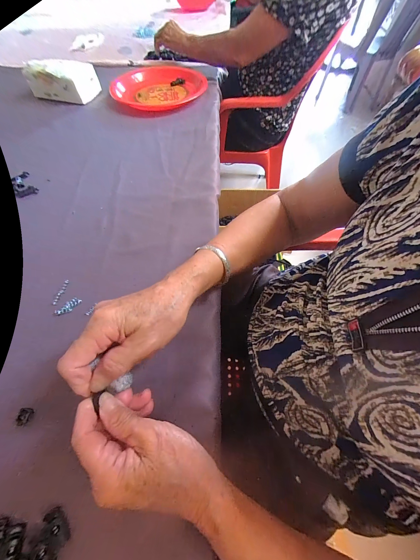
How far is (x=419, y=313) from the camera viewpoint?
152 mm

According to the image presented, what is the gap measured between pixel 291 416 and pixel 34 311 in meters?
0.35

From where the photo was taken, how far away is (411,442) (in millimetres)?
143

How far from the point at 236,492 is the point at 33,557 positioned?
0.18m

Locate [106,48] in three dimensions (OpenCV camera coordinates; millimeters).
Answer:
(-406, -905, 875)

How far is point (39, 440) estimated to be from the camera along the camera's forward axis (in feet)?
0.75

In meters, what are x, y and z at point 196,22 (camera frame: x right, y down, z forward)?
(-0.076, -1.396, 1.215)

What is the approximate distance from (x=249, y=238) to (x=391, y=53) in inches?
89.75

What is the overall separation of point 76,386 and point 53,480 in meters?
0.11

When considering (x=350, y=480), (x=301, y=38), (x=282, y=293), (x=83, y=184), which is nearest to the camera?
(x=350, y=480)

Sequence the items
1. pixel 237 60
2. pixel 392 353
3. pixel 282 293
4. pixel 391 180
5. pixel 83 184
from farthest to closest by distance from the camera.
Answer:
pixel 237 60, pixel 83 184, pixel 282 293, pixel 391 180, pixel 392 353

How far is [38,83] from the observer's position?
0.59 meters

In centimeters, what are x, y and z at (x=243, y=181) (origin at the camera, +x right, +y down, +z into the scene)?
(19.3, -57.6, 131.2)

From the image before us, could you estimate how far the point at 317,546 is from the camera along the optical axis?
181 mm

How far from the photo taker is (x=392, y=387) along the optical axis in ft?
0.51

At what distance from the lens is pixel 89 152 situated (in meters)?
0.50

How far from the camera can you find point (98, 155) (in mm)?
486

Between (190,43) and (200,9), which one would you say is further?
(200,9)

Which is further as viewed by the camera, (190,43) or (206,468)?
(190,43)

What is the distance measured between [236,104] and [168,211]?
1.736 feet

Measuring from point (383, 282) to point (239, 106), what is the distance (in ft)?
2.44

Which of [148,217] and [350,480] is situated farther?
[148,217]

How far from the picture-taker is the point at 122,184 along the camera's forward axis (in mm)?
437
